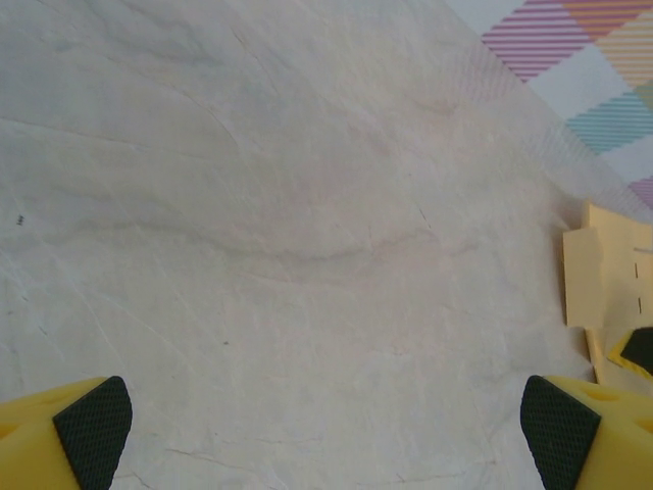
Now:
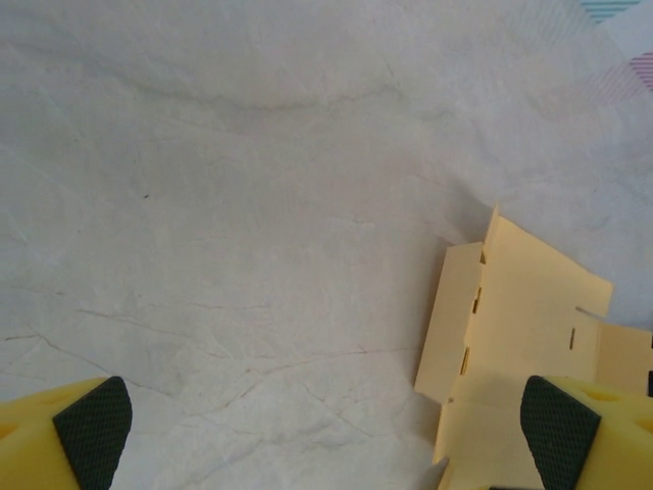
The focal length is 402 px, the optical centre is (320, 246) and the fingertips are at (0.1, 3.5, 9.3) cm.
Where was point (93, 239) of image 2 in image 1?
[183, 383]
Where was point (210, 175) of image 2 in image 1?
[276, 320]
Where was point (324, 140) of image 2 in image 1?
[369, 282]
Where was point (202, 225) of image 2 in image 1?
[268, 365]
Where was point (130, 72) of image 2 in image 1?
[220, 238]
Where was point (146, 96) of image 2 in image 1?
[231, 256]
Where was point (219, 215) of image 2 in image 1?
[283, 356]
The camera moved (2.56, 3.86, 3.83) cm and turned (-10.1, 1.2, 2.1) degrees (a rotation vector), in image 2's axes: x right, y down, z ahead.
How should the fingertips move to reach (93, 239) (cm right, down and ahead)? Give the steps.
Match in image 1: (183, 383)
Lens distortion: small
With the camera's turn undone = (183, 383) rotated by (10.1, -1.2, -2.1) degrees = (183, 313)
Disparity in x = 183 - 93 = 90 px
Pixels from centre = 183 - 320 = -137 px
Depth = (focal length * move right - pixels from centre * move ahead) / disparity = (402 * 2.56 - (-137) * 3.83) / 90 = (1029.12 - (-524.71)) / 90 = 1553.83 / 90 = 17.3 cm
Right of the camera = (x - centre x) * depth / focal length = (93 - 320) * 17.3 / 402 = -9.8 cm
Down from the camera = (y - centre y) * depth / focal length = (239 - 246) * 17.3 / 402 = -0.3 cm
Offset = (right, down, depth) - fingertips = (-9.8, -0.3, 17.3) - (0.1, 3.5, 9.3) = (-9.9, -3.8, 8.0) cm
If I closed now, would that point be between the fingertips? no
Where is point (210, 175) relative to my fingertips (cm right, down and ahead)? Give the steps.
Match in image 1: (276, 320)
Lens distortion: small
With the camera's turn undone = (276, 320) rotated by (10.1, -1.2, -2.1) degrees = (270, 250)
Disparity in y = 250 - 175 = 75 px
Pixels from centre = 250 - 246 = 4 px
Depth = (focal length * move down - pixels from centre * move ahead) / disparity = (402 * 3.86 - 4 * 3.83) / 75 = (1551.72 - 15.32) / 75 = 1536.4 / 75 = 20.5 cm
Right of the camera = (x - centre x) * depth / focal length = (210 - 320) * 20.5 / 402 = -5.6 cm
Down from the camera = (y - centre y) * depth / focal length = (175 - 246) * 20.5 / 402 = -3.6 cm
Offset = (right, down, depth) - fingertips = (-5.6, -3.6, 20.5) - (0.1, 3.5, 9.3) = (-5.7, -7.1, 11.2) cm
If I closed now, would that point be between the fingertips? no
